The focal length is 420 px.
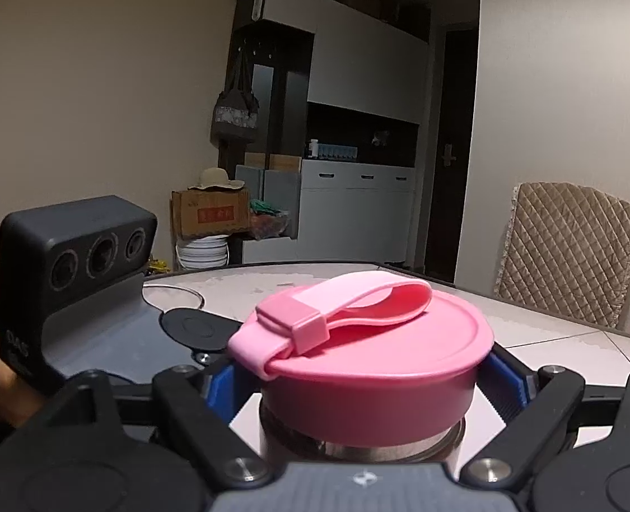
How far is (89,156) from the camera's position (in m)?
1.95

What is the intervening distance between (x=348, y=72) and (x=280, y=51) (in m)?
0.46

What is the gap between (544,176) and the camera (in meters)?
1.22

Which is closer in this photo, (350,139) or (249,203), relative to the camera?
(249,203)

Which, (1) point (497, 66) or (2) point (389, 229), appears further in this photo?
(2) point (389, 229)

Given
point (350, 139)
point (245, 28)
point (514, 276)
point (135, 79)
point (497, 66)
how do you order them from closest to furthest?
point (514, 276) < point (497, 66) < point (135, 79) < point (245, 28) < point (350, 139)

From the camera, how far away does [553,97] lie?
1155 millimetres

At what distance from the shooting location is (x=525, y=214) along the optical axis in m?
1.15

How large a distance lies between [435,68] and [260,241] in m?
1.97

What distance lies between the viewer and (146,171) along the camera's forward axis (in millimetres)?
2179

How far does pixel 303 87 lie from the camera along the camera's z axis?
2391 mm

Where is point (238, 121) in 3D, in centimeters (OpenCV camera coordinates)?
(-46.2, -78.3, 235.5)

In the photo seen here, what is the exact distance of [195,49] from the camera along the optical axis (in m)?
2.17

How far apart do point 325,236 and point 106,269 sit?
2.52 m

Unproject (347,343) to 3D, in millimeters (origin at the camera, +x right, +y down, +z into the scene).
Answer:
(10, 27, 125)

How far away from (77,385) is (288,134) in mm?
2548

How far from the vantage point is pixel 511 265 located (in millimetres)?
1182
